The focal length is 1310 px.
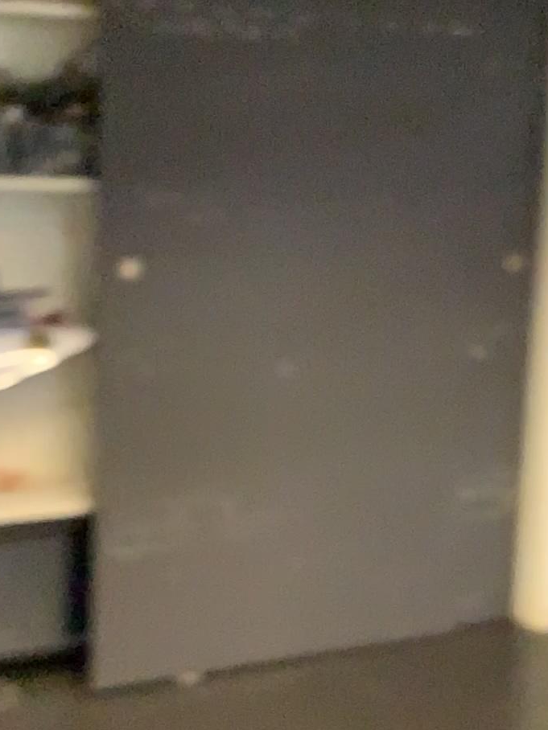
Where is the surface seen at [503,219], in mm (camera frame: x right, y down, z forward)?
(626, -397, 3541)

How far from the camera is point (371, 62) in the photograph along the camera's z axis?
3.29m

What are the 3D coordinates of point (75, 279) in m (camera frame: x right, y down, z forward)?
(-0.51, -0.22, 3.42)

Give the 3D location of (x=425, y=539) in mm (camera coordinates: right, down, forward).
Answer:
(420, 483, 3637)

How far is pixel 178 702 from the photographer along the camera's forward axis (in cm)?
329

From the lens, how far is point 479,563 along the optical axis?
375 centimetres

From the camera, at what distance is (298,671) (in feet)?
11.4

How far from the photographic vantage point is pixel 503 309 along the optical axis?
3.60m

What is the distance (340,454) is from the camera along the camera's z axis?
3.47 metres

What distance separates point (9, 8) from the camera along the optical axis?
3.11 meters

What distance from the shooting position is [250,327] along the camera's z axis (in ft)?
10.8

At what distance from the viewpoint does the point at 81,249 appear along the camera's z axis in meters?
3.40
